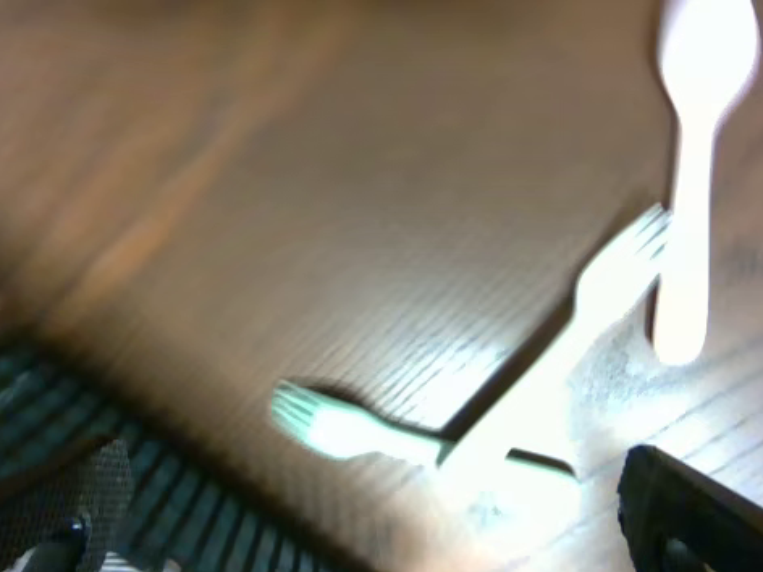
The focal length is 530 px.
State the lateral offset of the pale fork at pixel (330, 425) with respect to the gripper tips. (Unit: cm) No need to be exact.
2 centimetres left
State the lateral offset of the white plastic spoon with respect to the gripper tips. (Unit: cm) No need to be exact.
13 centimetres right
State the lateral offset of the white fork at pixel (621, 272) with respect to the gripper tips. (Unit: cm) No need to be exact.
11 centimetres right
To have my jaws aim straight at the white plastic spoon, which way in my camera view: up or down?
Up
i need the depth for the white fork at pixel (621, 272)
(Unit: cm) No need to be exact.
Around 23 centimetres
